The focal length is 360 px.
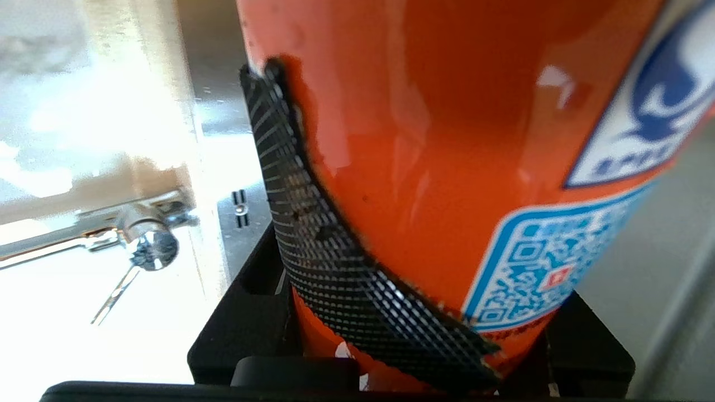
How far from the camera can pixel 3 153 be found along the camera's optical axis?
34.6 cm

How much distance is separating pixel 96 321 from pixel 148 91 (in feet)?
0.97

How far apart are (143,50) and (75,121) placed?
10.3 centimetres

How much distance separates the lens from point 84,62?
1.198 ft

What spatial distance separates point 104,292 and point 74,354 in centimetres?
8.9

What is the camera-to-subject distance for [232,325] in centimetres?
8.2

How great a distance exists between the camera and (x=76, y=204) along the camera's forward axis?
377 mm

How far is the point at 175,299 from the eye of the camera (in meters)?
0.51

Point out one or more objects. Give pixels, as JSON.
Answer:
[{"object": "orange dish-soap bottle", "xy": [446, 139]}]

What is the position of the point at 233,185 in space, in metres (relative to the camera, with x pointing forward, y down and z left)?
(0.402, -0.022, 0.138)

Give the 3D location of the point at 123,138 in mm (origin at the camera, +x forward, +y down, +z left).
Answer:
(404, -76, 263)

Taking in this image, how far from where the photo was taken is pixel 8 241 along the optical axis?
1.097ft

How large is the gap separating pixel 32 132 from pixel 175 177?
135mm

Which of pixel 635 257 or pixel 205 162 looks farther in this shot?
pixel 205 162

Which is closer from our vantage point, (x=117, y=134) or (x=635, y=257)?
(x=635, y=257)

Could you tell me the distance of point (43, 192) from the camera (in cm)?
37.3

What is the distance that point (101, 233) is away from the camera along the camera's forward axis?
356 millimetres
